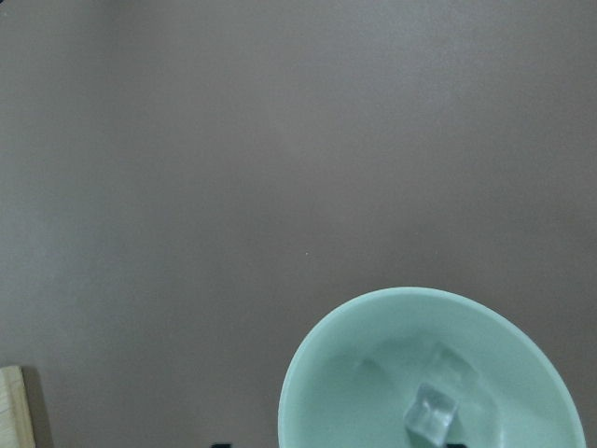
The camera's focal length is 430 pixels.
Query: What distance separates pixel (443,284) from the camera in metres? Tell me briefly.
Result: Close to 0.250 m.
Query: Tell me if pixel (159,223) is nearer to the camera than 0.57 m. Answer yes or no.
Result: yes
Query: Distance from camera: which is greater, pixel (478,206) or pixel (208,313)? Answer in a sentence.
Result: It's pixel (208,313).
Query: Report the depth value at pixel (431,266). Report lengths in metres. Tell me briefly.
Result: About 0.254 m from the camera.
